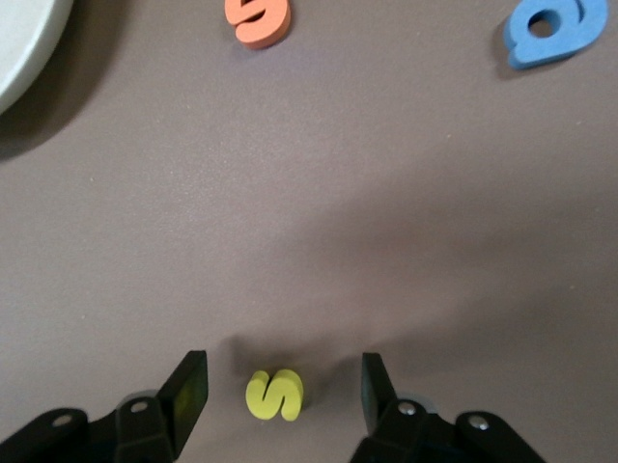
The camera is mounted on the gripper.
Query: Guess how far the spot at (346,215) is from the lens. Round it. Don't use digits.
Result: Six inches
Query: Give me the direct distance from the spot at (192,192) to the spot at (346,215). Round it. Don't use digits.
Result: Three inches
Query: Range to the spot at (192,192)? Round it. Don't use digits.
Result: Seven inches
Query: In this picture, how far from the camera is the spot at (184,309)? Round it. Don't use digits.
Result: Seven inches
